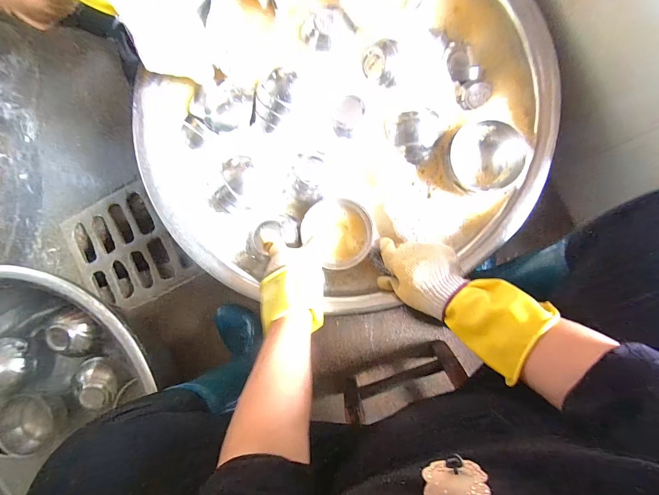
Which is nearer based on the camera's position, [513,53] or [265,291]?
[265,291]

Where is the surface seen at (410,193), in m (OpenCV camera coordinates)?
(0.150, -0.101, 0.551)

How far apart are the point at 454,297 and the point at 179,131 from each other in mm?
567

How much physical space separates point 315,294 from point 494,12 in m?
0.573

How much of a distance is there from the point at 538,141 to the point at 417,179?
206 millimetres

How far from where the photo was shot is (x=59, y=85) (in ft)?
2.506

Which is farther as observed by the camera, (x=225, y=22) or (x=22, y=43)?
(x=22, y=43)

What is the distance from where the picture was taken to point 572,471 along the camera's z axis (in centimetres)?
18.2

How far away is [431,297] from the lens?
40.9cm

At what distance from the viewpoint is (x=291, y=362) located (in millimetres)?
355

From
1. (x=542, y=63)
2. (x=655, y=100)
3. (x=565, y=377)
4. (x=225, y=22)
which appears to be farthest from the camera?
(x=225, y=22)

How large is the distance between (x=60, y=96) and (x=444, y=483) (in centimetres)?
110.0

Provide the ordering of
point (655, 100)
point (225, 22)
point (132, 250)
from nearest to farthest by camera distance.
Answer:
point (655, 100) < point (225, 22) < point (132, 250)

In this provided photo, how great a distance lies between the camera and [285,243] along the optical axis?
52.6cm

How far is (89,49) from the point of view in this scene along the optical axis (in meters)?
0.729

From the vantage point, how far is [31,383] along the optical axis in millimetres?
663

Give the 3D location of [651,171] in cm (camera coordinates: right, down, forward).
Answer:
(49.4, -11.6, 45.3)

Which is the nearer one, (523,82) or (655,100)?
(655,100)

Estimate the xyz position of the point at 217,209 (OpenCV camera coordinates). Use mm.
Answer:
(-214, -72, 561)

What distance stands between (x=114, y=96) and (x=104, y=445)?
0.809 meters

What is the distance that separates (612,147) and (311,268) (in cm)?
55.3

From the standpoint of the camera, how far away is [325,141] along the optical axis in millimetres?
560

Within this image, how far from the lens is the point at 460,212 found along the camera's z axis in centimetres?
53.3
